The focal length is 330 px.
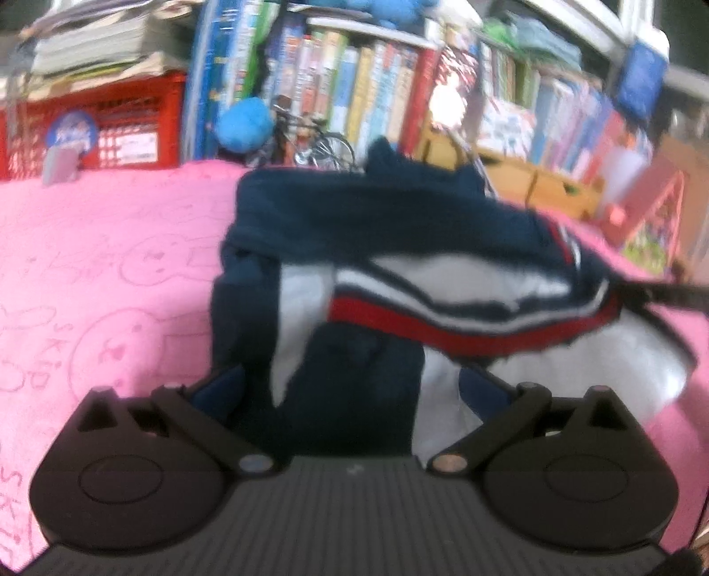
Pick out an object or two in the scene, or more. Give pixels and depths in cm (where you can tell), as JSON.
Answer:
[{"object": "striped hem", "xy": [465, 319]}, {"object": "garment", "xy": [377, 231], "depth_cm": 27.4}]

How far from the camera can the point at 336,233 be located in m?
0.259

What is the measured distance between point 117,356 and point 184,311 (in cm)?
5.2

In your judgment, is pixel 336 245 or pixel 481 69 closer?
pixel 336 245

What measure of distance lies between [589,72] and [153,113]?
3.034 feet

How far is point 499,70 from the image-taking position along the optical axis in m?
0.480

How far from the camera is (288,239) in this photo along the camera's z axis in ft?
0.780

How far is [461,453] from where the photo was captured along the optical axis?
0.063 meters

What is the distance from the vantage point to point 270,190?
0.295m

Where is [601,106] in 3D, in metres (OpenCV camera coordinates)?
(0.558, -0.408, 0.504)

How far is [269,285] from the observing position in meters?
0.198

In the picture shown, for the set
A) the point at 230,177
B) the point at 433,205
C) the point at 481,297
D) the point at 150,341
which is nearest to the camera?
the point at 150,341

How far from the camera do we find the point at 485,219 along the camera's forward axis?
0.335 metres

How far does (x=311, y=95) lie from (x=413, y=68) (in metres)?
0.166

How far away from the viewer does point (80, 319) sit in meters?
0.154

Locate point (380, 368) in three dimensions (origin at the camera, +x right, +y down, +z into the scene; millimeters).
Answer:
(11, 35, 140)

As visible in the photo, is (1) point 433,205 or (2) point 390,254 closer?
(2) point 390,254

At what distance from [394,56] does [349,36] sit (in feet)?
0.251
